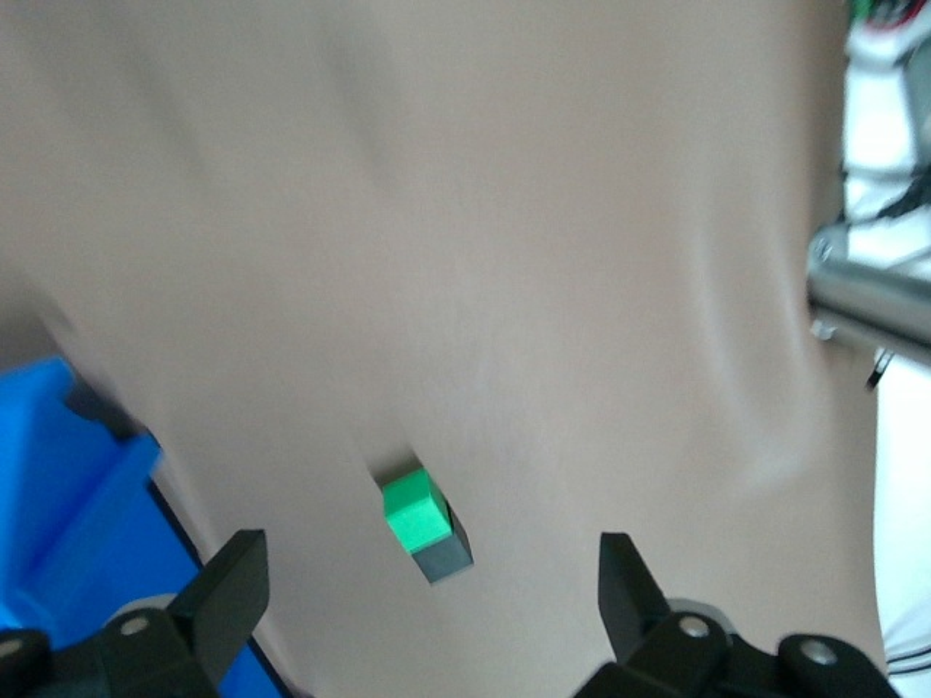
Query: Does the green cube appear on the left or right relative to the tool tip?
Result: left
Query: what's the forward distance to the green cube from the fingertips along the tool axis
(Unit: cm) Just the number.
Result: 18.6
